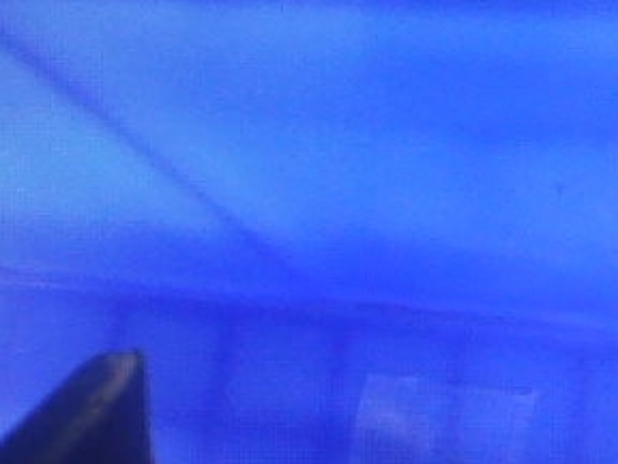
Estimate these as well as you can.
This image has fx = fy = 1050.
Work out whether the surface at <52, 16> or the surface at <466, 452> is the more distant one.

Probably the surface at <466, 452>.

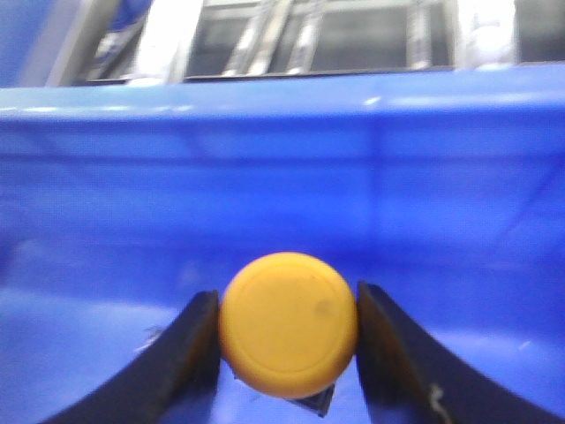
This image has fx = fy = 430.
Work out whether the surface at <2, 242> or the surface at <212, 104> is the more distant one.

Probably the surface at <2, 242>.

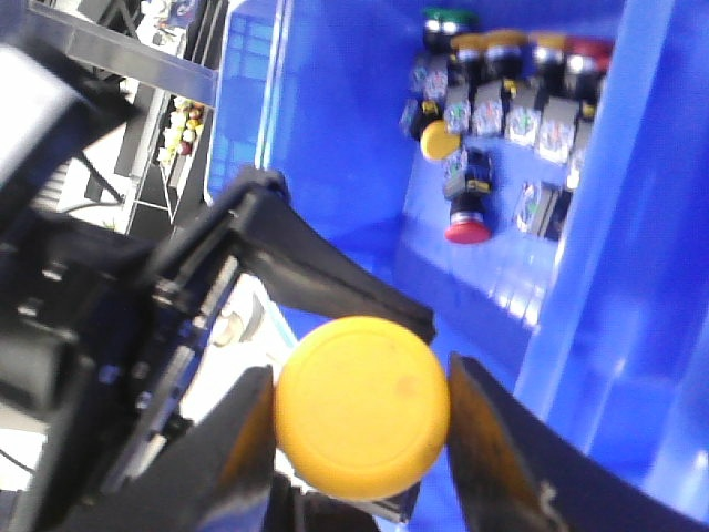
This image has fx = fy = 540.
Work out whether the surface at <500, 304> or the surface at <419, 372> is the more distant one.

Probably the surface at <500, 304>.

